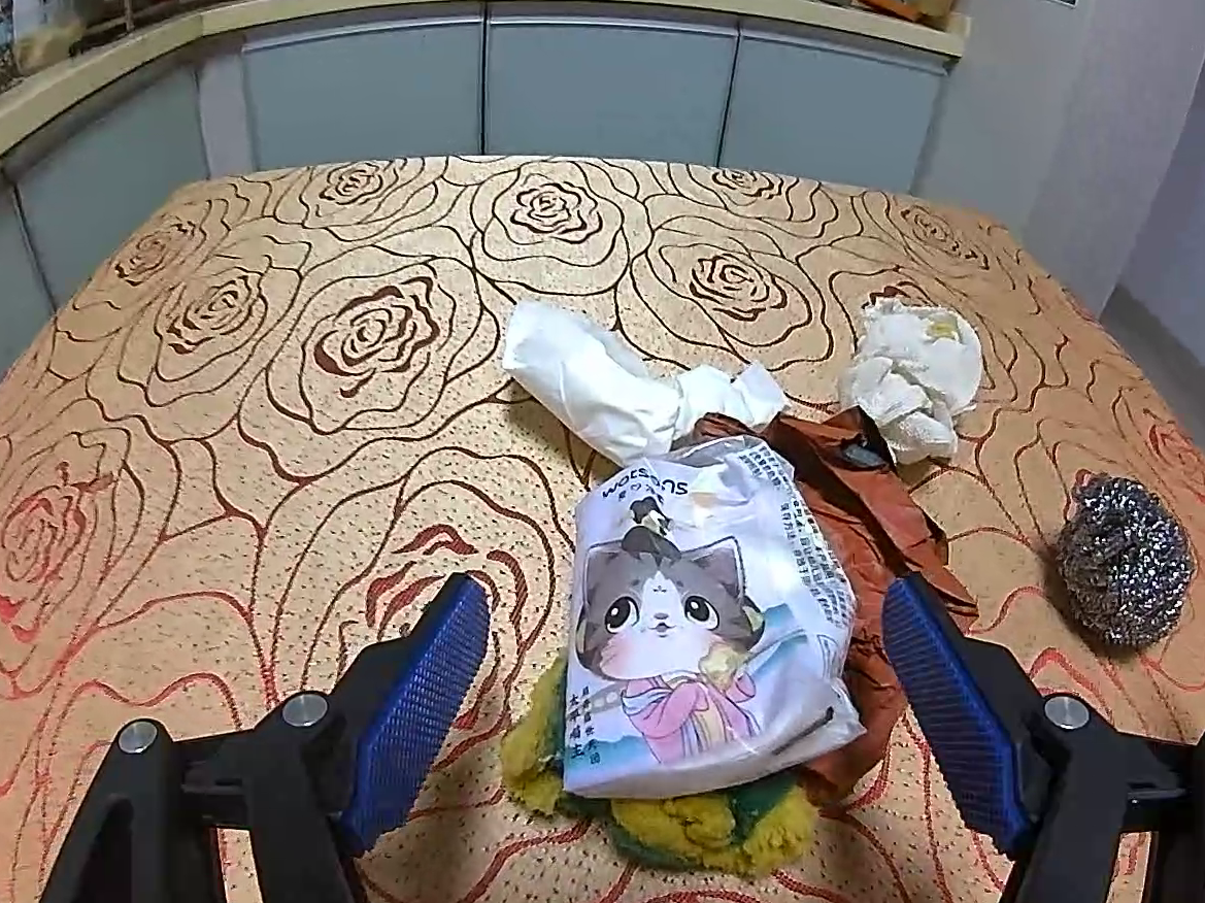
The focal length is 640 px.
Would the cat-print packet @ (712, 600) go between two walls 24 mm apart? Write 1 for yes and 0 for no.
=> 0
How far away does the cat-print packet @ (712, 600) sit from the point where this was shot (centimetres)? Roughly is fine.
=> 12 cm
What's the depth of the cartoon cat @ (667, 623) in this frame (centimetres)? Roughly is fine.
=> 11 cm
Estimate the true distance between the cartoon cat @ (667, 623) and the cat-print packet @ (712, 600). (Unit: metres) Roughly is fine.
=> 0.01 m
